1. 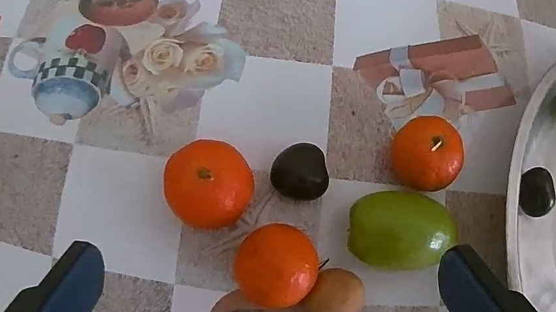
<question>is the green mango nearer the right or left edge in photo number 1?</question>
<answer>right</answer>
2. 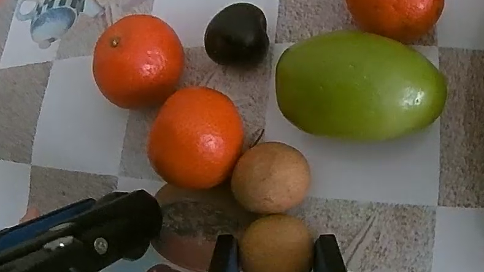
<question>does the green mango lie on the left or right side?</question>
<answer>right</answer>
